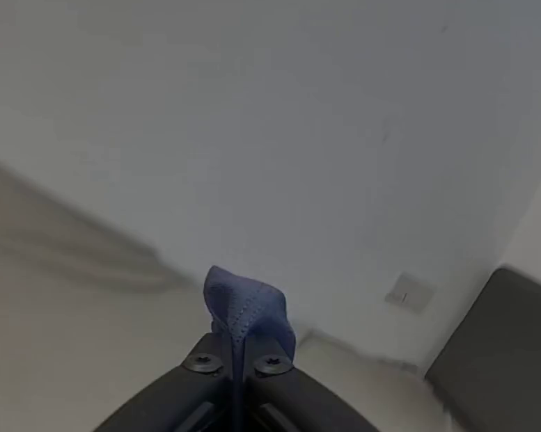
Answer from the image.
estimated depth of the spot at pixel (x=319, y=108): 42 inches
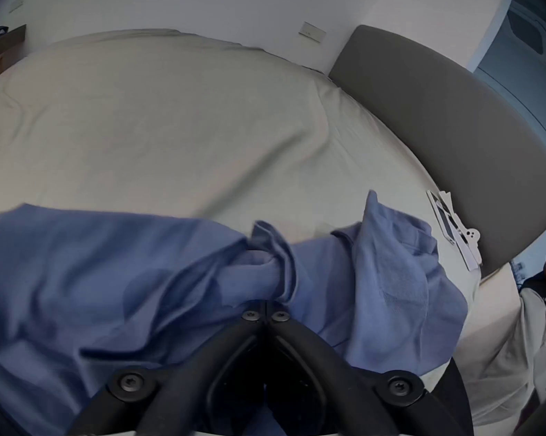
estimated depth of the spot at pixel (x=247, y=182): 7 inches
